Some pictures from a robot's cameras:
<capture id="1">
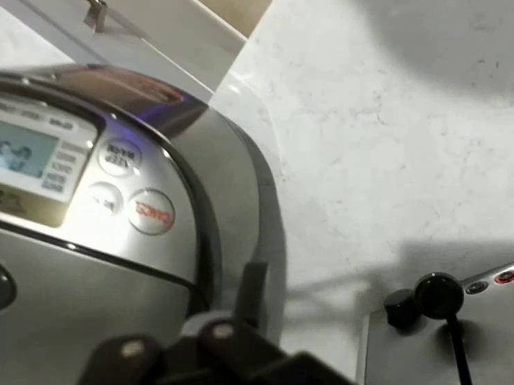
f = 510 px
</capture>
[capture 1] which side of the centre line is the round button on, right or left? Left.
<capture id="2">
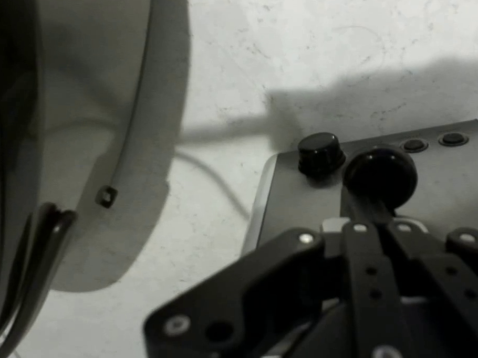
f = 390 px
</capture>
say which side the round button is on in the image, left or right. Right.
